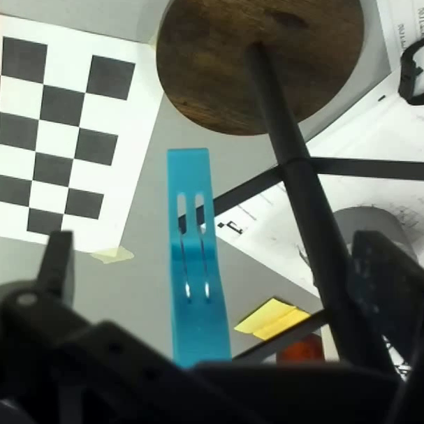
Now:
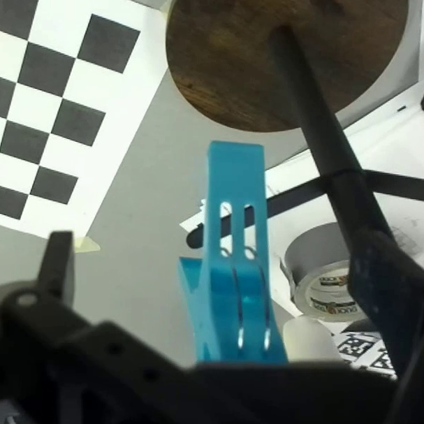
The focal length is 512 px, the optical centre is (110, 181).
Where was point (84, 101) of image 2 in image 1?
[97, 128]
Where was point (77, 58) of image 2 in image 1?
[86, 92]
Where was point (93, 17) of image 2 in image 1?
[94, 57]
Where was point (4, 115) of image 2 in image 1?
[33, 148]
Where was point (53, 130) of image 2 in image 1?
[76, 156]
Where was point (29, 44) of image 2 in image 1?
[45, 86]
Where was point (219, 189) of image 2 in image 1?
[175, 189]
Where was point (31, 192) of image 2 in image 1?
[65, 211]
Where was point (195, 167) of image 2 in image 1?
hidden
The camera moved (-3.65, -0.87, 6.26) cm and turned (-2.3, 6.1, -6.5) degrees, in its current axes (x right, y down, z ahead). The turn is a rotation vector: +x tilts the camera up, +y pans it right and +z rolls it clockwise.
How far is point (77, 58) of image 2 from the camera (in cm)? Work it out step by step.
Same point in image 1: (86, 92)
Lens distortion: small
With the camera's turn undone = (86, 92) rotated by (2.3, -6.1, 6.5) degrees = (42, 64)
Shift in x = 42 - 77 = -35 px
Pixels from centre = 42 - 110 = -68 px
Depth = (focal length * move right - pixels from centre * move ahead) / shift = (512 * (-3.65) - (-68) * 6.26) / (-35) = (-1868.8 - (-425.68)) / (-35) = -1443.12 / (-35) = 41.2 cm
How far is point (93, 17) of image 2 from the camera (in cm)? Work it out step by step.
Same point in image 1: (94, 57)
Lens distortion: small
With the camera's turn undone = (94, 57) rotated by (2.3, -6.1, 6.5) degrees = (54, 30)
Shift in x = 54 - 93 = -39 px
Pixels from centre = 54 - 110 = -56 px
Depth = (focal length * move right - pixels from centre * move ahead) / shift = (512 * (-3.65) - (-56) * 6.26) / (-39) = (-1868.8 - (-350.56)) / (-39) = -1518.24 / (-39) = 38.9 cm
